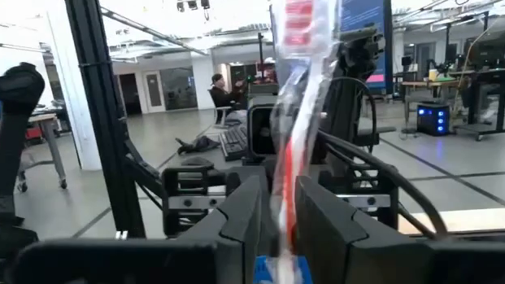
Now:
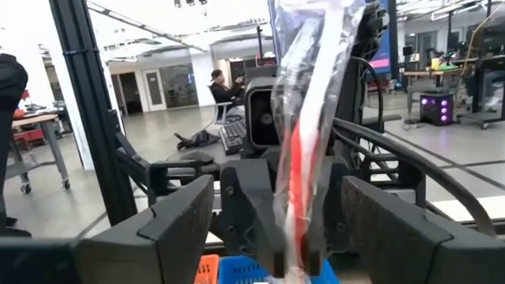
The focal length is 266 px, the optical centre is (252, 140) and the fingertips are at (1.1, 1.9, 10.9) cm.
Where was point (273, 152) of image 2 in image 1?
[270, 160]
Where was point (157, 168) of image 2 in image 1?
[170, 172]
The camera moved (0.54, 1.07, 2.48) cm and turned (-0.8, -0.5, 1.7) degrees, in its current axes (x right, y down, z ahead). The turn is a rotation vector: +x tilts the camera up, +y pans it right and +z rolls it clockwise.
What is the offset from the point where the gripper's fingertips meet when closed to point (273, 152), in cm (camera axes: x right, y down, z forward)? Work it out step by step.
Same point in image 1: (270, 160)
Lens distortion: small
Without the rotation = (270, 160) rotated by (0.8, 0.5, -1.7) degrees = (273, 156)
Shift in y = 156 - 152 = 4 px, too small to triangulate
Estimated depth: about 18.5 cm
Right of the camera = (x - centre x) * depth / focal length = (273 - 252) * 18.5 / 266 = 1.5 cm
Down from the camera = (y - centre y) * depth / focal length = (152 - 140) * 18.5 / 266 = 0.8 cm
From the fingertips = (right, down, depth) - fingertips = (1.5, 0.8, 18.5) - (1.1, 1.9, 10.9) = (0.4, -1.1, 7.6) cm
If I closed now, would that point be between the fingertips? no
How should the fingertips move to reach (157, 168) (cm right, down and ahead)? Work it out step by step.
Same point in image 1: (170, 172)
Lens distortion: small
Without the rotation = (170, 172) rotated by (0.8, 0.5, -1.7) degrees = (174, 171)
Shift in x = 174 - 157 = 17 px
Pixels from centre = 174 - 252 = -78 px
Depth = (focal length * move right - pixels from centre * move ahead) / shift = (266 * 0.54 - (-78) * 2.48) / 17 = (143.64 - (-193.44)) / 17 = 337.08 / 17 = 19.8 cm
Right of the camera = (x - centre x) * depth / focal length = (157 - 252) * 19.8 / 266 = -7.1 cm
Down from the camera = (y - centre y) * depth / focal length = (168 - 140) * 19.8 / 266 = 2.1 cm
From the fingertips = (right, down, depth) - fingertips = (-7.1, 2.1, 19.8) - (1.1, 1.9, 10.9) = (-8.2, 0.2, 8.9) cm
If I closed now, would that point be between the fingertips? no
